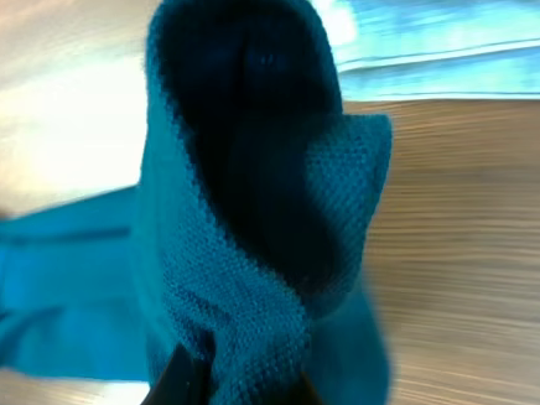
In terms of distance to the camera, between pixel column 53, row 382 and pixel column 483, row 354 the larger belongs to pixel column 53, row 382.
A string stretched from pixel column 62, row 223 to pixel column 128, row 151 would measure 9 centimetres.
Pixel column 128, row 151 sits 30 centimetres from the camera.
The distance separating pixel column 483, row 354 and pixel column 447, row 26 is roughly 17 centimetres.
